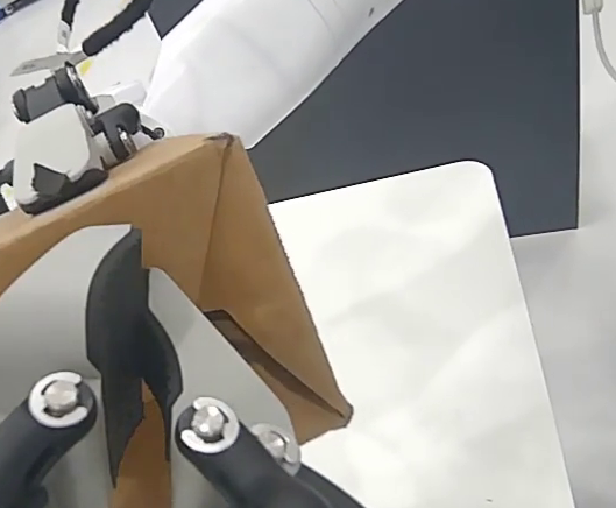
The distance between the lens and the carton near (232, 262) is 13 cm.
Of the spot at pixel (352, 289) and the spot at pixel (231, 19), the camera is farther from the spot at pixel (352, 289).
Out of the spot at pixel (540, 434) and the spot at pixel (466, 192), the one further from the camera is the spot at pixel (466, 192).
Measured point to point, the spot at pixel (352, 289) and the carton near (232, 262) are 51 cm apart.
The spot at pixel (56, 425) has a depth from the camera of 7 cm.
